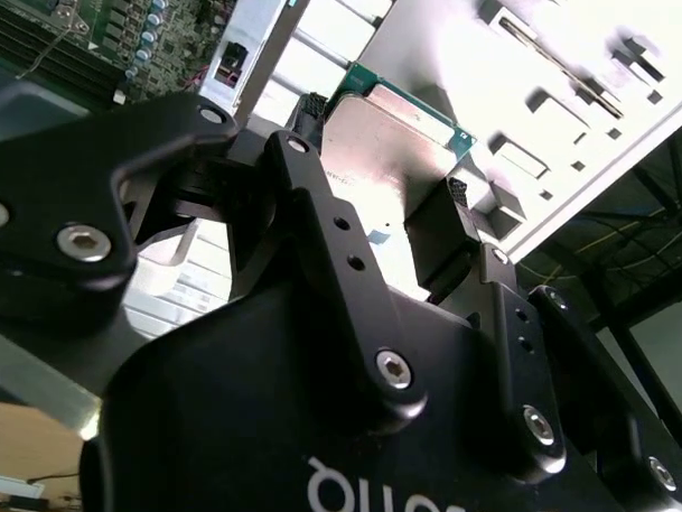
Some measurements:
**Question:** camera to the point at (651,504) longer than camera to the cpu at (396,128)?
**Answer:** No.

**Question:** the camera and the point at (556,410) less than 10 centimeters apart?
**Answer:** Yes.

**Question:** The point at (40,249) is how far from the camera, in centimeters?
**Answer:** About 6 centimeters.

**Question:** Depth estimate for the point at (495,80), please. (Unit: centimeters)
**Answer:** About 37 centimeters.

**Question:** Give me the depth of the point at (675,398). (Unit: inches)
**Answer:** About 48 inches.

